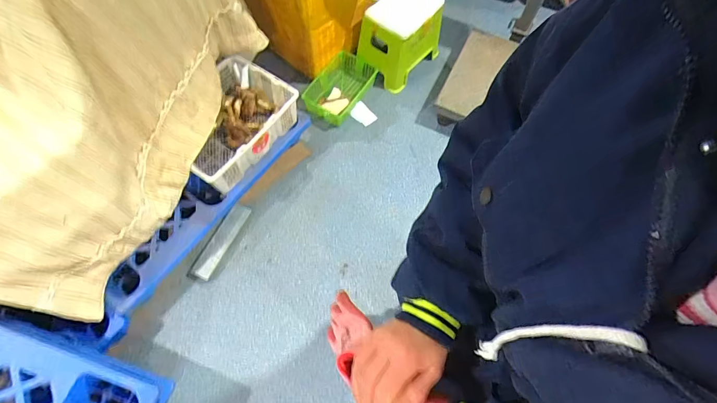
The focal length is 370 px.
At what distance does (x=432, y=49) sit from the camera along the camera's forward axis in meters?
1.646

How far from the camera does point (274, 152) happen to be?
145.2 cm

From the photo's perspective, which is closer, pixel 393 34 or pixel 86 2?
pixel 86 2

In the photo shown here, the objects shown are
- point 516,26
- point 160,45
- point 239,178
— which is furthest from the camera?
point 516,26

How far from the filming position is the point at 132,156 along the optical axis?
3.671 ft

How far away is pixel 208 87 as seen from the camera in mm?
1346

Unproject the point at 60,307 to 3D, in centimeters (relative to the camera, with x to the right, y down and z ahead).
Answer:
(-85.3, 30.5, 106.0)

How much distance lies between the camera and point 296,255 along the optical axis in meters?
1.411

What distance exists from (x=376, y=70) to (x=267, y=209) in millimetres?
752

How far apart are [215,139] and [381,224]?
2.369 ft

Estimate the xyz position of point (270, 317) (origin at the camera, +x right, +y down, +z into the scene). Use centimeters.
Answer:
(-31.5, 41.3, 132.1)

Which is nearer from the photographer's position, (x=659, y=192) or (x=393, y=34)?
(x=659, y=192)

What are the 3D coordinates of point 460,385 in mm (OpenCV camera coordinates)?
(120, 217, 436)

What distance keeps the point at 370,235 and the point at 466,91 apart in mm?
704

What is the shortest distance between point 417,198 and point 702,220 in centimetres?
135.0

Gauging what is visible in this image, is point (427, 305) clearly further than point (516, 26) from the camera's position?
No

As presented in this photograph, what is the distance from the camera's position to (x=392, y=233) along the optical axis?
1.426 metres

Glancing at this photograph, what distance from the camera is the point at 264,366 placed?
1.249 m

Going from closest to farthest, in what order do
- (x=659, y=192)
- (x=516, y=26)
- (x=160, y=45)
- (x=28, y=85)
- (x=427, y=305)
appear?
(x=659, y=192), (x=427, y=305), (x=28, y=85), (x=160, y=45), (x=516, y=26)

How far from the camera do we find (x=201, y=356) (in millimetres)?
1257

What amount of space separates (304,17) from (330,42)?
0.141 m

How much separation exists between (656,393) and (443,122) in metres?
1.493

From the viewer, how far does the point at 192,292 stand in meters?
1.334
